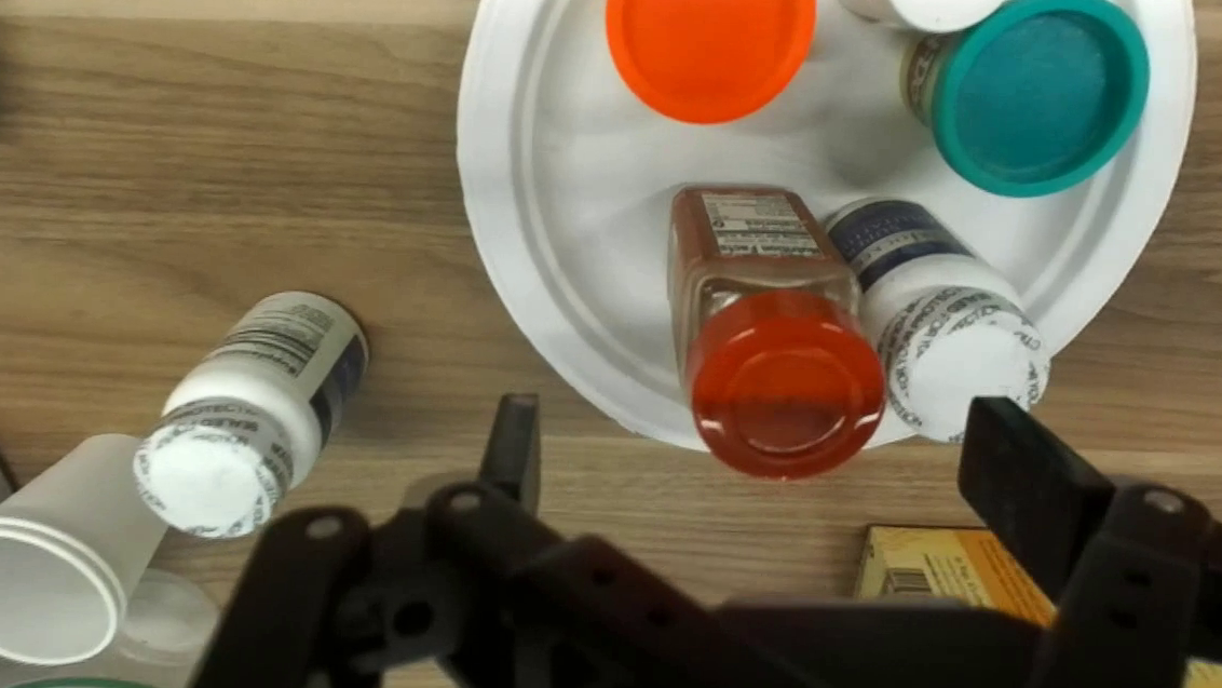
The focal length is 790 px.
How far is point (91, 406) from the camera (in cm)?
30.6
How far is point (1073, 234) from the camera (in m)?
0.256
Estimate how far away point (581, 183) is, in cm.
26.3
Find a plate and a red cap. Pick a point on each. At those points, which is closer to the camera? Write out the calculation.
Plate: pixel (574, 161), depth ≈ 25.9 cm
Red cap: pixel (786, 375), depth ≈ 17.1 cm
Compare the depths: 17.1 < 25.9
Answer: red cap
